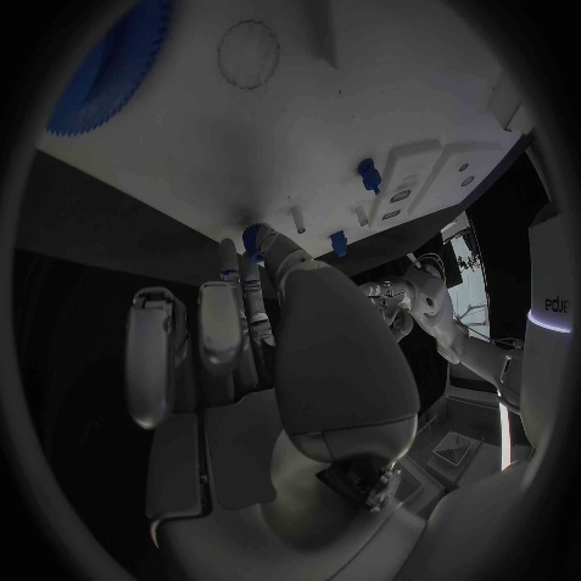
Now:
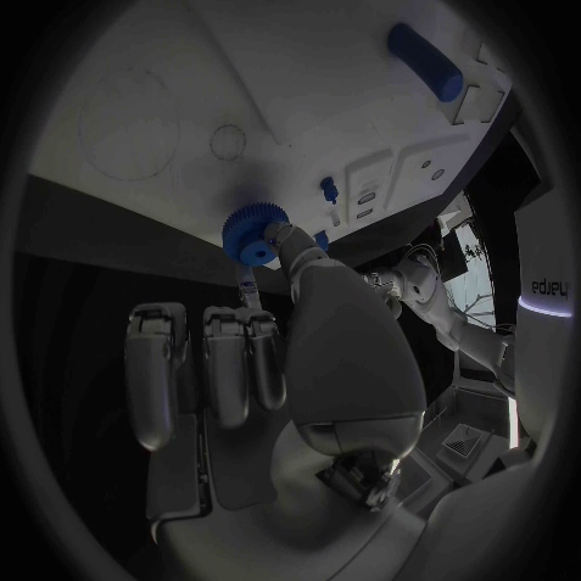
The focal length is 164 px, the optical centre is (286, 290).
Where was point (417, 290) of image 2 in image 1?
[430, 302]
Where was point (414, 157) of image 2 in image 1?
[457, 157]
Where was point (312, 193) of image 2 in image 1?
[346, 176]
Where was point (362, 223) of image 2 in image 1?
[383, 226]
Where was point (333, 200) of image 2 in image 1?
[375, 189]
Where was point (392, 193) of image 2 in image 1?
[424, 194]
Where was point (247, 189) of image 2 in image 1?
[265, 153]
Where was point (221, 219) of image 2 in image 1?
[219, 199]
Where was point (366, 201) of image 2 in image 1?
[398, 199]
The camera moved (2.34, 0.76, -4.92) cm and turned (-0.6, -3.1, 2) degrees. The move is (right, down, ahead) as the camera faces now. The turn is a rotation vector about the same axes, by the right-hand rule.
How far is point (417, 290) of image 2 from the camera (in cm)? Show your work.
Match in image 1: (430, 302)
Lens distortion: too large to triangulate
Depth ≈ 29.7 cm
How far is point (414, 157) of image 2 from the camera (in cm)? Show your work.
Match in image 1: (457, 157)
Lens distortion: too large to triangulate
Depth ≈ 12.0 cm
